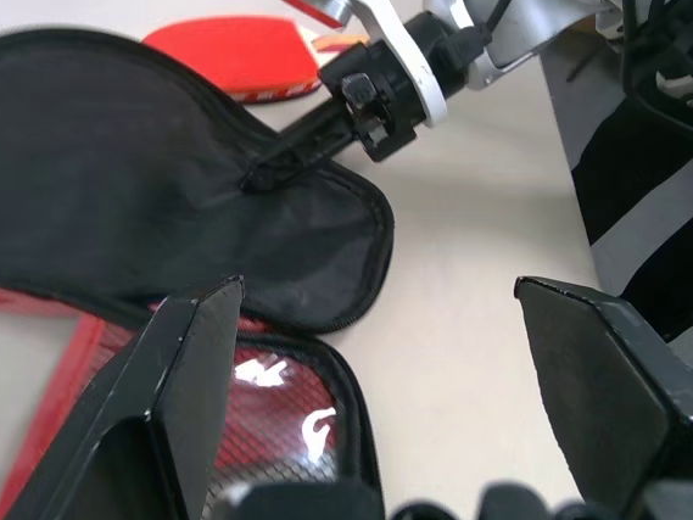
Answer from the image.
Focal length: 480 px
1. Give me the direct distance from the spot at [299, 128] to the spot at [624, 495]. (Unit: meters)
About 0.236 meters
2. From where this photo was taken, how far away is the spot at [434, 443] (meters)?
About 0.204 meters
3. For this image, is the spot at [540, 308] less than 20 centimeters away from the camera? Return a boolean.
True
